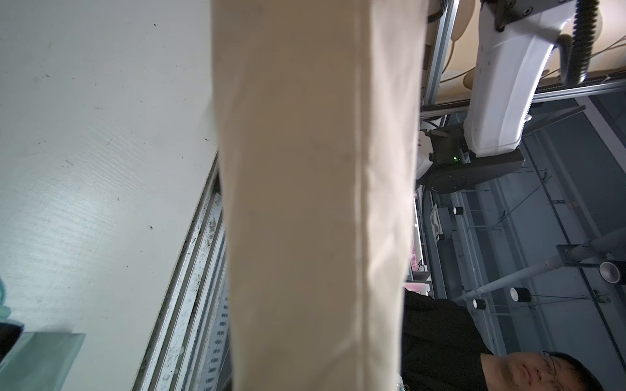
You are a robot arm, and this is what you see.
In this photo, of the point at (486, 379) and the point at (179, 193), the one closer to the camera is the point at (179, 193).
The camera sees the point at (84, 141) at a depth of 19.1cm.
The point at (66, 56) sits 18.2cm from the camera.
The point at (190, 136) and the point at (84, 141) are 11.9cm apart.
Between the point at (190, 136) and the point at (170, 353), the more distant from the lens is the point at (190, 136).
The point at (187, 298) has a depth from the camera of 28.2cm.
